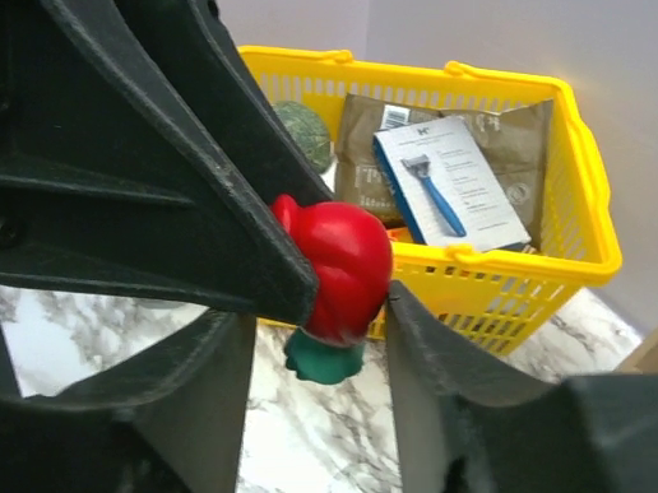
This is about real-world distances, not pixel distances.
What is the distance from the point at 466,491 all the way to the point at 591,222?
494 mm

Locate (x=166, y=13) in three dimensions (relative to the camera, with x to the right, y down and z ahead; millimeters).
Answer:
(-45, -64, 136)

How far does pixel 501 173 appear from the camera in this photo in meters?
0.605

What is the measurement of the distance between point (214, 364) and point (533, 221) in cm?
55.5

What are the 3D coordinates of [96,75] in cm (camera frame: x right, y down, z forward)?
(-4.8, -3.5, 10.3)

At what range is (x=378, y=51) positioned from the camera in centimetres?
91.0

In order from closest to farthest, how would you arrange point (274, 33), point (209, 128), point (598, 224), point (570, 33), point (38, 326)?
point (209, 128)
point (598, 224)
point (570, 33)
point (38, 326)
point (274, 33)

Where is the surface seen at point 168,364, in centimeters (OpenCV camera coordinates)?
(-2.8, 2.1, 8.9)

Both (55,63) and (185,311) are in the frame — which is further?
(185,311)

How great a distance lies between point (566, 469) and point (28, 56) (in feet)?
0.391

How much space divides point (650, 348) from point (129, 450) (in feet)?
1.423

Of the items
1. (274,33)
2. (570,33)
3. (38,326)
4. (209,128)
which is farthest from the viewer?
(274,33)

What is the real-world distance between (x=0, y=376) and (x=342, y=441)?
0.428m

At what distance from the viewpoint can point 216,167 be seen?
0.107 meters

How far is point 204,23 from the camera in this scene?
13.7 centimetres

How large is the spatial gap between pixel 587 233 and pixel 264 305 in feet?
1.541

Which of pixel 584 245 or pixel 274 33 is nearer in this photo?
pixel 584 245

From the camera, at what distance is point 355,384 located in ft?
2.066

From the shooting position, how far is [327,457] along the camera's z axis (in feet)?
1.882

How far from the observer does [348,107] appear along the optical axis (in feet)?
2.182

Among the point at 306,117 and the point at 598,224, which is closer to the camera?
the point at 598,224

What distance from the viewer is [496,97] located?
652 millimetres

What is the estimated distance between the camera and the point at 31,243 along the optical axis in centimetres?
12.2
